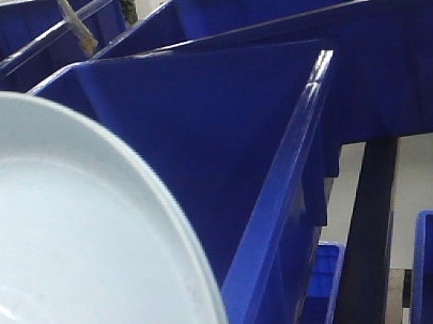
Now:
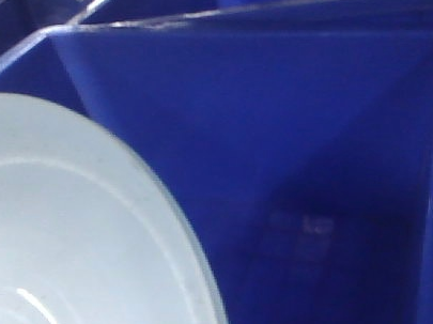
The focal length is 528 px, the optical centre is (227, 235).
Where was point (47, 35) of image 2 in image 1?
[70, 68]
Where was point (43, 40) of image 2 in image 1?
[67, 71]
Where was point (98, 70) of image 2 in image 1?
[107, 88]
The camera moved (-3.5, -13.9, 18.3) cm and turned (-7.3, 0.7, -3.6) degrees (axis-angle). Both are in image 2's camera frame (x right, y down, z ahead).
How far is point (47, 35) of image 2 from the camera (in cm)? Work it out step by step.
Same point in image 1: (70, 68)
Lens distortion: small
Without the rotation = (70, 68) rotated by (7.3, -0.7, 3.6) degrees = (68, -21)
Shift in y = -21 - 35 = -56 px
Pixels from centre = -21 - 235 = -256 px
Depth = (focal length * move down - pixels from centre * move ahead) / shift = (528 * (-13.9) - (-256) * 18.3) / (-56) = (-7339.2 - (-4684.8)) / (-56) = -2654.4 / (-56) = 47.4 cm
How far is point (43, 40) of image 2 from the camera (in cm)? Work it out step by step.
Same point in image 1: (67, 71)
Lens distortion: small
Without the rotation = (67, 71) rotated by (7.3, -0.7, 3.6) degrees = (65, -18)
Shift in y = -18 - 40 = -58 px
Pixels from centre = -18 - 235 = -253 px
Depth = (focal length * move down - pixels from centre * move ahead) / shift = (528 * (-13.9) - (-253) * 18.3) / (-58) = (-7339.2 - (-4629.9)) / (-58) = -2709.3 / (-58) = 46.7 cm
